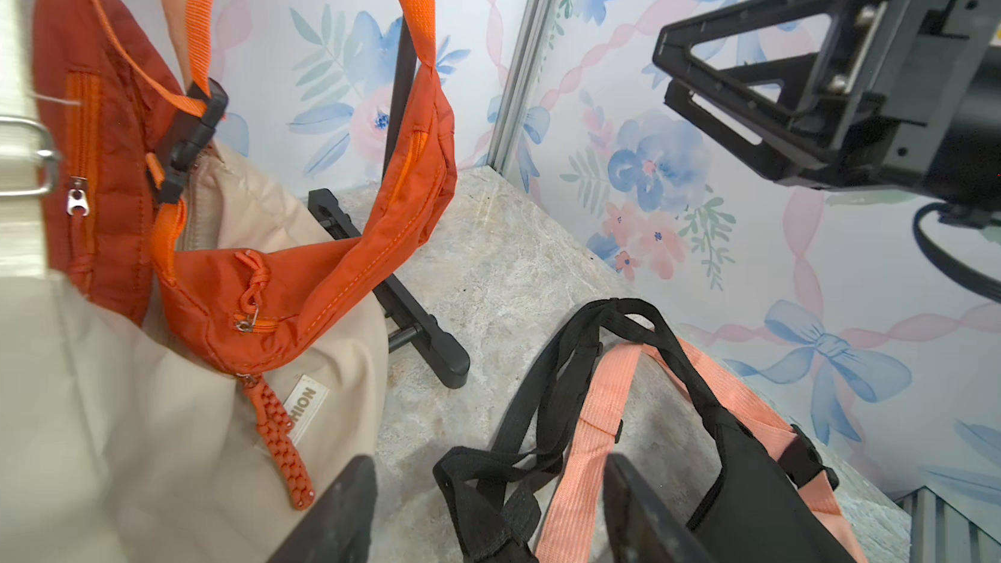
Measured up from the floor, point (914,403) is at 7.4 cm.
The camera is 34.6 cm above the floor.
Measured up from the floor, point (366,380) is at 4.7 cm.
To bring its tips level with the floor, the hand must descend 25.2 cm.
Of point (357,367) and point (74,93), point (74,93) is higher.
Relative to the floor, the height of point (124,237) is 12.7 cm.
